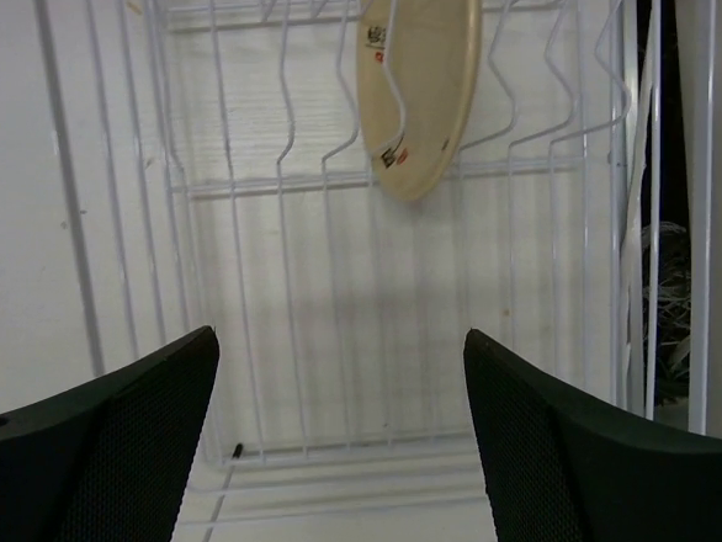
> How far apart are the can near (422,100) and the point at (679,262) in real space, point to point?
The camera can't see the can from here.
